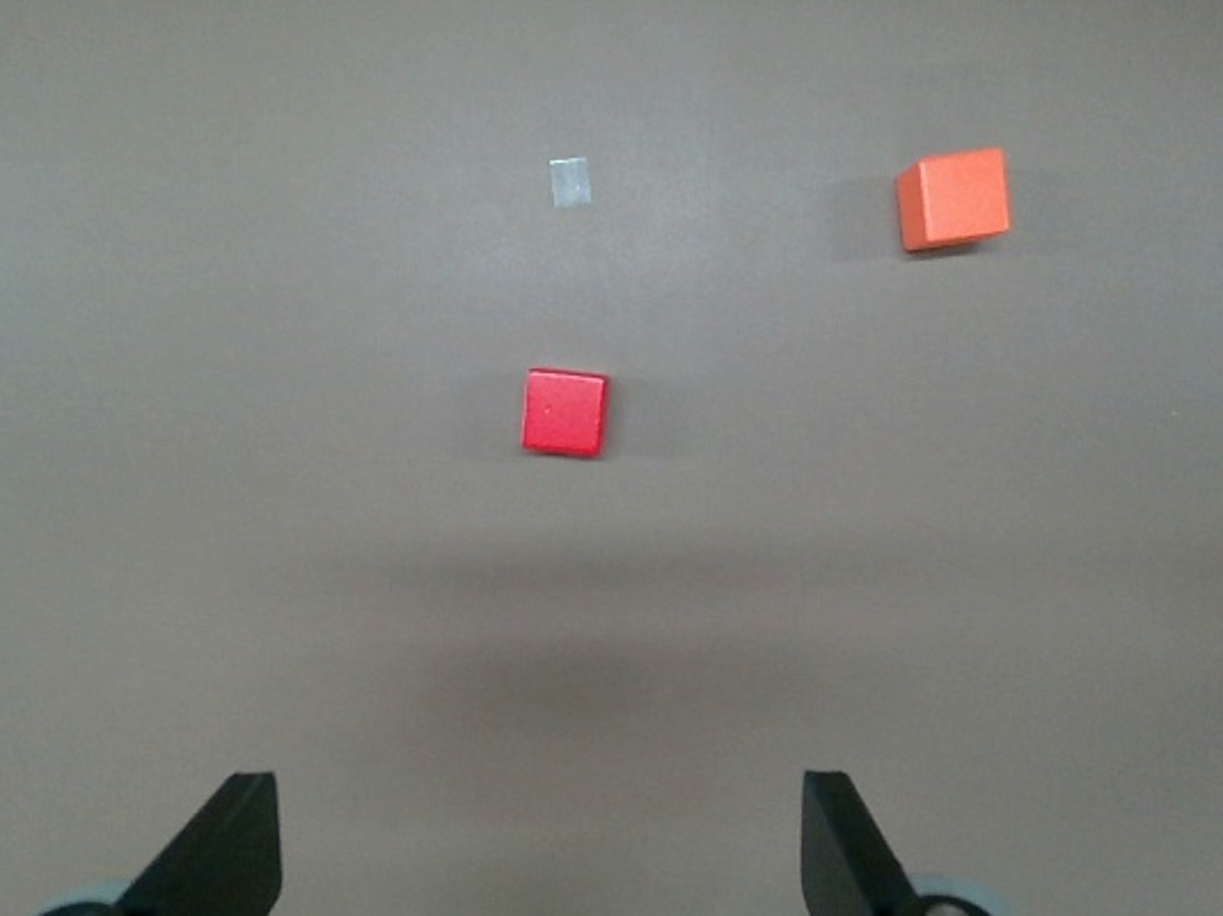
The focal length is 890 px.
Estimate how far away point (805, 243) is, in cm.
57.2
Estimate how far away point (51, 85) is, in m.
0.579
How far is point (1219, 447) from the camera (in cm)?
57.5
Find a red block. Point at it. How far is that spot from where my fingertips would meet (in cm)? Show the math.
Where the fingertips would meet: pixel (542, 792), depth ≈ 16.4 cm
Red block: pixel (562, 399), depth ≈ 56.2 cm
Forward = object depth - fingertip depth = 56.2 - 16.4 = 39.8 cm
Right of the fingertips ≈ -1.2 cm
Down from the fingertips ≈ -9.8 cm
Distance = √(forward² + right² + down²) = √(39.8² + (-1.2)² + (-9.8)²) = 41.0 cm
